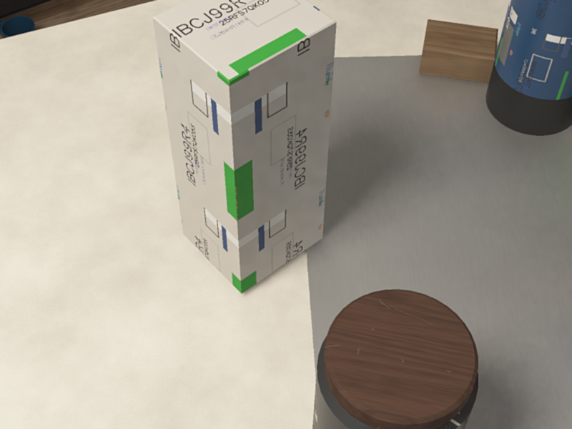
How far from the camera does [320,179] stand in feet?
1.894

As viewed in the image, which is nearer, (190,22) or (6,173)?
(190,22)

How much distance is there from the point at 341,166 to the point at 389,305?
249 mm

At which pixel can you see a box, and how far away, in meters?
[248, 127], 0.485 meters

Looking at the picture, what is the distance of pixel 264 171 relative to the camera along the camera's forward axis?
52.4 cm

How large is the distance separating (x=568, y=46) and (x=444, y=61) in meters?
0.123

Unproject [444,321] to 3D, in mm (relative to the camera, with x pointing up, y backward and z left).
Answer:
(-54, -438, -80)

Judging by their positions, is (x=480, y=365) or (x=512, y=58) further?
(x=512, y=58)

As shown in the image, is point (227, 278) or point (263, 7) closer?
point (263, 7)

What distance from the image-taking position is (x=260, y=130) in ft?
1.622

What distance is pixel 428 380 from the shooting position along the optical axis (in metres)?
0.418

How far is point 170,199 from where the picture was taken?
2.165 feet

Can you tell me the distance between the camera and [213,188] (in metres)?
0.541

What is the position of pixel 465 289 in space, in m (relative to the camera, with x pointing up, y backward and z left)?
(-0.052, -0.607, -0.126)

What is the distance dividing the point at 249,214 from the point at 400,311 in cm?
13.9

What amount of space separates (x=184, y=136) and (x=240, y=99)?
0.264 ft

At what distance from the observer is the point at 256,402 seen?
1.822 ft

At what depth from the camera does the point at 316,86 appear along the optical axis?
0.505 meters
